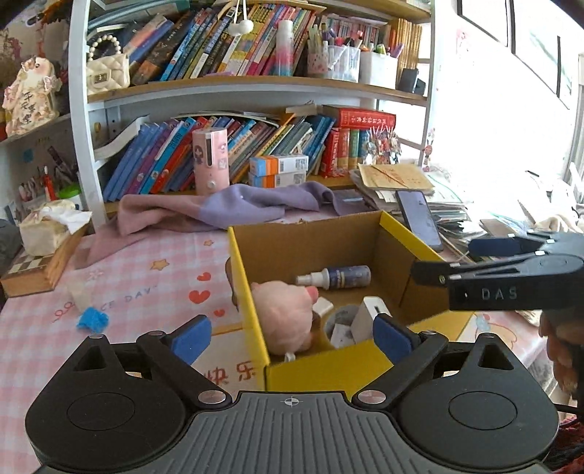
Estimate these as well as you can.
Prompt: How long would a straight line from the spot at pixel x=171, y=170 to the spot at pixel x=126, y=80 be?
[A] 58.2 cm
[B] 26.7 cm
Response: [B]

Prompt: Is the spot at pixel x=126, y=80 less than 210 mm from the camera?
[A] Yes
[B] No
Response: [B]

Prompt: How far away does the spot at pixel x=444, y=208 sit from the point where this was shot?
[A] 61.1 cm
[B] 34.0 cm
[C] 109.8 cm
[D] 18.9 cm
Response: [A]

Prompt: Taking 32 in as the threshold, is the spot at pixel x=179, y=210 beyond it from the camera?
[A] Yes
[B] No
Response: [B]

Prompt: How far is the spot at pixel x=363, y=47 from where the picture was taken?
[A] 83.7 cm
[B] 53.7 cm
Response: [B]

